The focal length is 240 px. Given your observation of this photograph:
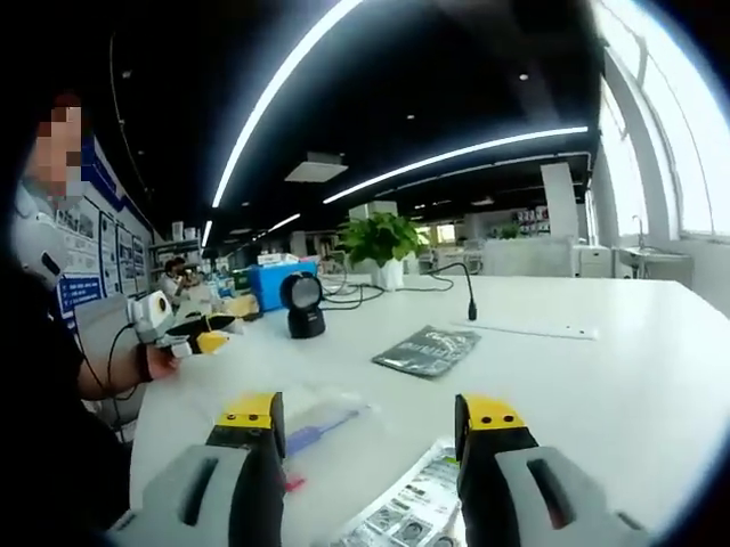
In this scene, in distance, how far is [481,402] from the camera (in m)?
0.090

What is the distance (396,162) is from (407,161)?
0.216m

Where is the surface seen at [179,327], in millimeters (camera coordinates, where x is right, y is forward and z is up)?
(-335, 298, -78)

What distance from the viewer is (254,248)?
5.665 metres

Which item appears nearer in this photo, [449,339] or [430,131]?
[449,339]

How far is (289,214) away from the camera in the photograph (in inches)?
216.10

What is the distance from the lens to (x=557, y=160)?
3.531 meters

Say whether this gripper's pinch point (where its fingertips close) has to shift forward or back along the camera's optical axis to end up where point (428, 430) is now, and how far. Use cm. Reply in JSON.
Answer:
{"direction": "forward", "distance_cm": 5.9}

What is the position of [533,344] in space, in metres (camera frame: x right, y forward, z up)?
(0.238, 0.311, -0.099)

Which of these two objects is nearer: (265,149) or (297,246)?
(265,149)

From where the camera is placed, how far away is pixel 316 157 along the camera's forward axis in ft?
11.857

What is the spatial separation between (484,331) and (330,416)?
310 mm

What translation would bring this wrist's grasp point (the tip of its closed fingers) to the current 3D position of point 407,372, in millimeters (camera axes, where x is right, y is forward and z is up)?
(26, 176, -65)

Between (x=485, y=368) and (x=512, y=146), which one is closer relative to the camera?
(x=485, y=368)

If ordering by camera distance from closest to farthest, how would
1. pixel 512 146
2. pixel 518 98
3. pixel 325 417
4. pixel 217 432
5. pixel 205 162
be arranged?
1. pixel 217 432
2. pixel 325 417
3. pixel 518 98
4. pixel 205 162
5. pixel 512 146

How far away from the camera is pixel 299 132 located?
112.50 inches

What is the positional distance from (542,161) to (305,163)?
4652mm

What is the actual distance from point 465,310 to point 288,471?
49.5 cm

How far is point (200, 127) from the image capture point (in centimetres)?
196.0

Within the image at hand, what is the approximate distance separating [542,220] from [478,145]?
99.41 inches

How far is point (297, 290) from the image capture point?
1.564ft

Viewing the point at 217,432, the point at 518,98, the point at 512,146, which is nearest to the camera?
the point at 217,432

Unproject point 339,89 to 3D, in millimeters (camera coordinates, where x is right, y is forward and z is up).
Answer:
(-452, 2073, 2169)

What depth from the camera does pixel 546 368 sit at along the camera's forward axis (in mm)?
239

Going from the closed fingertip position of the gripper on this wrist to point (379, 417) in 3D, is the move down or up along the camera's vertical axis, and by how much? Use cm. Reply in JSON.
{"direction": "down", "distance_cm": 8.1}

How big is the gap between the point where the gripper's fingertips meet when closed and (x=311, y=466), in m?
0.118

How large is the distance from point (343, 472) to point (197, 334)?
0.297 m
